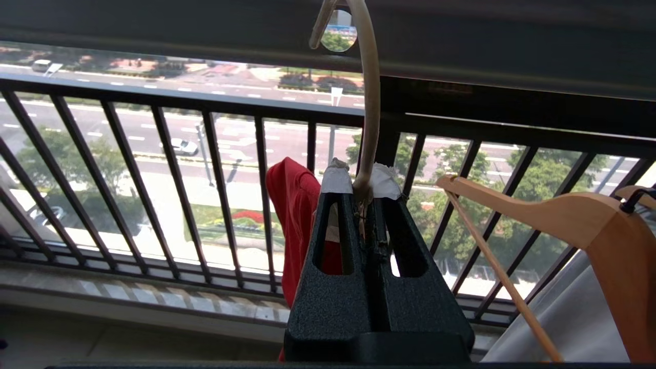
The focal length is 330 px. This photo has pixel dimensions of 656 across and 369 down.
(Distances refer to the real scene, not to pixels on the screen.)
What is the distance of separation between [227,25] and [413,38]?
31.4 cm

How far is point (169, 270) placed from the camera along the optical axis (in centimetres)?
128.5

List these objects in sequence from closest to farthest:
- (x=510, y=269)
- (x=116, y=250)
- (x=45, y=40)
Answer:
(x=45, y=40) < (x=510, y=269) < (x=116, y=250)

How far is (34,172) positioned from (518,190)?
1.443 metres

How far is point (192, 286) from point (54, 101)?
757mm

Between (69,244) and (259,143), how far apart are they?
3.231 ft

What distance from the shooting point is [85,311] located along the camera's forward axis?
134.3cm

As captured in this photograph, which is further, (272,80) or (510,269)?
(510,269)

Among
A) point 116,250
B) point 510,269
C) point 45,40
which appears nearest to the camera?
point 45,40

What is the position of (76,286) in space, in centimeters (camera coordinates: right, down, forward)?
(-96.8, 38.8, 124.8)

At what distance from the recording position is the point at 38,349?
1.318 metres

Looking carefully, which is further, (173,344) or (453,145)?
(173,344)

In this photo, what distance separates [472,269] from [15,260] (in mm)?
1708

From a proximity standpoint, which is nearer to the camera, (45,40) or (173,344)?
(45,40)

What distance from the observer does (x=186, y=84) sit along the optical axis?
737 mm

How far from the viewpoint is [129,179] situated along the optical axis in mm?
1000

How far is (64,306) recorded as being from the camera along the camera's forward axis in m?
1.340

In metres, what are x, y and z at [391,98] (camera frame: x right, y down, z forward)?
(0.126, -0.182, 0.699)

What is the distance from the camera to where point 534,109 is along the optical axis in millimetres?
682

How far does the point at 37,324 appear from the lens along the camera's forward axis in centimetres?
139.1

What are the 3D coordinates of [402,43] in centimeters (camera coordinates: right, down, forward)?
(11.7, -23.2, 54.6)

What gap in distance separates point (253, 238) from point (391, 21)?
800mm

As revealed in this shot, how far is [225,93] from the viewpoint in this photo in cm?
74.0
